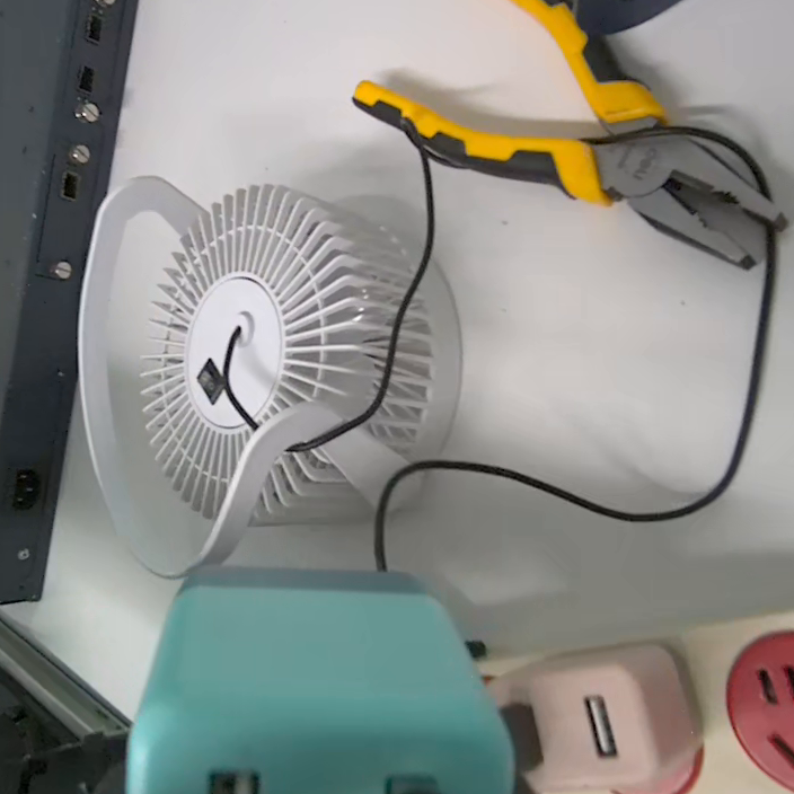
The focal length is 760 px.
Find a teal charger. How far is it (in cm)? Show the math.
Location: (340, 704)
Endpoints: (127, 758), (514, 770)
Apparent size = sqrt((514 - 127)^2 + (770 - 758)^2) = 387 px
Real size: about 3.8 cm
Distance from the camera = focal length * real size / apparent size = 760 * 3.8 / 387 = 7.5 cm
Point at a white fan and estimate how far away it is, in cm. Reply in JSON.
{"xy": [287, 281], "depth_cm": 28.1}
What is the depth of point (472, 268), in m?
0.301
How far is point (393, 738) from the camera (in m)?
0.074
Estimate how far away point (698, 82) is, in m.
0.249
